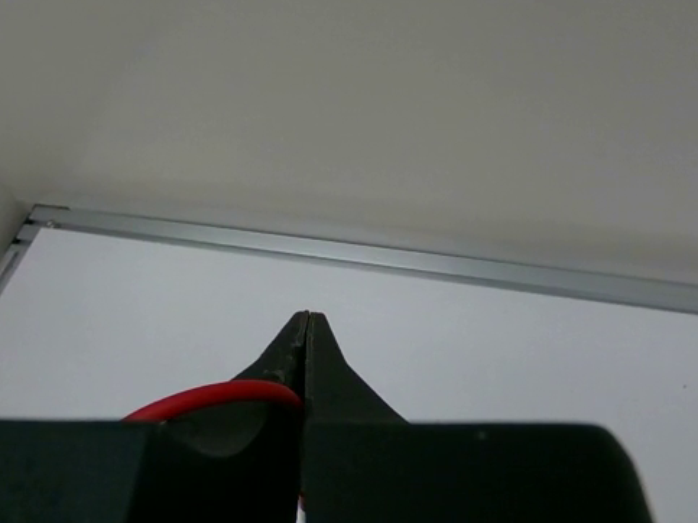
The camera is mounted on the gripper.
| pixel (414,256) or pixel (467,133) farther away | pixel (414,256) |
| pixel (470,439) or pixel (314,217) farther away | pixel (314,217) |
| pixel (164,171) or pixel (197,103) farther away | pixel (164,171) |
